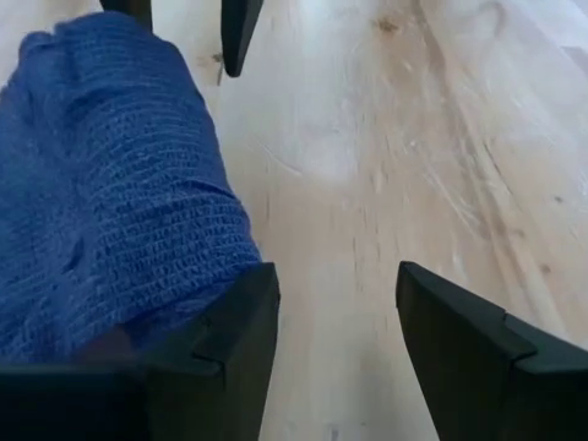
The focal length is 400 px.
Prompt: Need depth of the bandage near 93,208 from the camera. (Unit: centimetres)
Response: 9.8 cm

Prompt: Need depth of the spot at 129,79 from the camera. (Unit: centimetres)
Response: 11.6 cm

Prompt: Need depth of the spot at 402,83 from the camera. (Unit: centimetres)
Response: 22.3 cm

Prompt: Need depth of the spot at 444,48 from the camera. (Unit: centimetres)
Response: 25.2 cm

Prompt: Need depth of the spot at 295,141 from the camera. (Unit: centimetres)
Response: 18.5 cm

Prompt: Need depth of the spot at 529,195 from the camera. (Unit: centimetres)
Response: 17.1 cm

